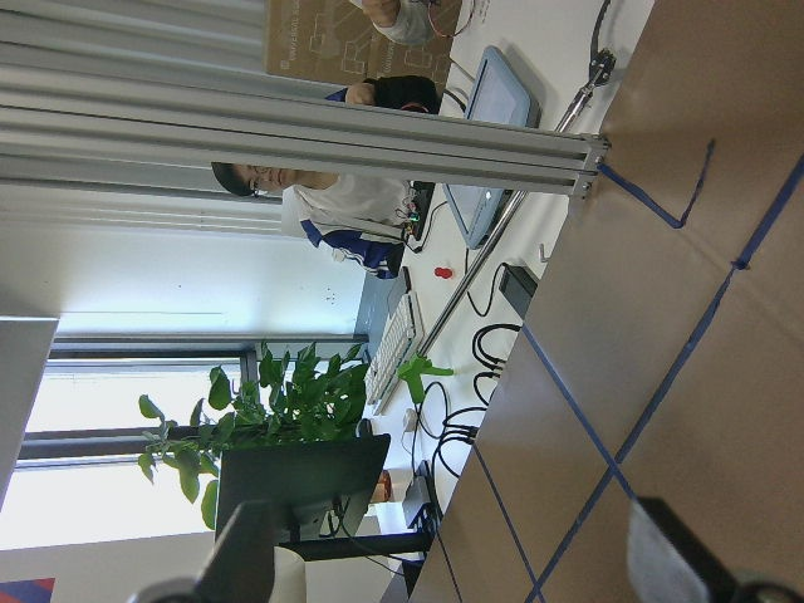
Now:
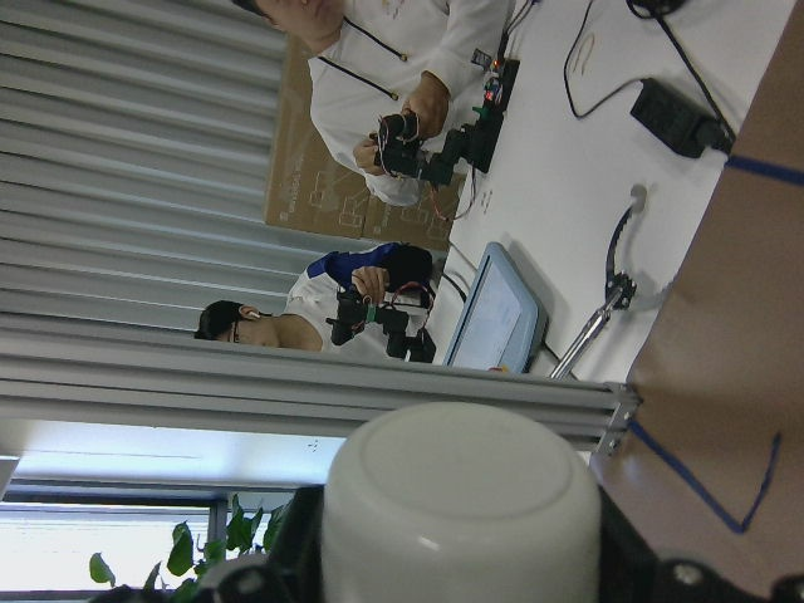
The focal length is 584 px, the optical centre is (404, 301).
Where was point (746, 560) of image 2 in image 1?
[680, 248]
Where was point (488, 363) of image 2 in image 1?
hidden
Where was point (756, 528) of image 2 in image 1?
[691, 219]
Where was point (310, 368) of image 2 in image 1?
[330, 110]
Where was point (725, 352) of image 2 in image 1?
[676, 86]
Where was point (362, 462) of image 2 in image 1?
out of view
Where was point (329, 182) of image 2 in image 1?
[329, 25]
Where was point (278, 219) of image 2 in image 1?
[279, 68]
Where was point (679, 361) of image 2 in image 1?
[640, 104]
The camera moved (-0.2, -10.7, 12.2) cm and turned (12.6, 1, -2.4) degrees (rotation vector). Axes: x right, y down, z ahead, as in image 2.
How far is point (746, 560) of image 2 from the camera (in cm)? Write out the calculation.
Match in image 1: (680, 248)
Lens distortion: small
With the camera's turn undone = (680, 248) rotated by (-12.6, -1, 2.4) degrees = (669, 388)
Disparity in y = 388 - 560 = -172 px
Pixels from centre = 388 - 301 = 87 px
Depth = (focal length * move down - pixels from centre * move ahead) / disparity = (584 * (-10.7) - 87 * 12.2) / (-172) = (-6248.8 - 1061.4) / (-172) = -7310.2 / (-172) = 42.5 cm
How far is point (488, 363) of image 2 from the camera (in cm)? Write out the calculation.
Match in image 1: hidden, so can't triangulate
Estimated depth ~ 92.2 cm
